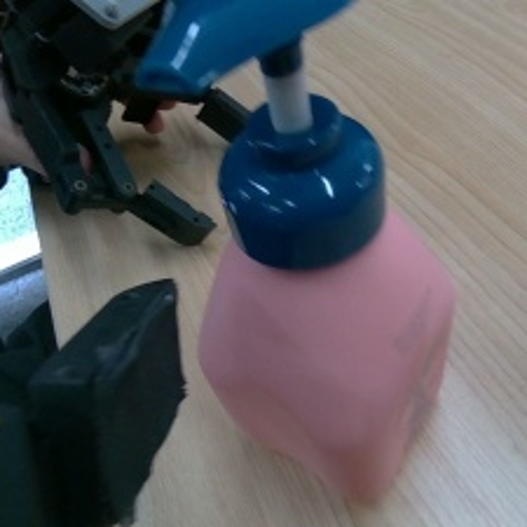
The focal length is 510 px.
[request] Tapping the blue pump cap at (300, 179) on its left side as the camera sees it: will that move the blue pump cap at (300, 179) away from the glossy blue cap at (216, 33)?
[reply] yes
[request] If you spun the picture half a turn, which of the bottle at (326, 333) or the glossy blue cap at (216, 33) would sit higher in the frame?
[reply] the bottle
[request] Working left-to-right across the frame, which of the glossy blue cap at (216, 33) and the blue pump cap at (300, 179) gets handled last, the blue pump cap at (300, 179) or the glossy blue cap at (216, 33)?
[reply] the blue pump cap
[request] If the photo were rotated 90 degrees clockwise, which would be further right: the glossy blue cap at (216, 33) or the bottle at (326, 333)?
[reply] the glossy blue cap
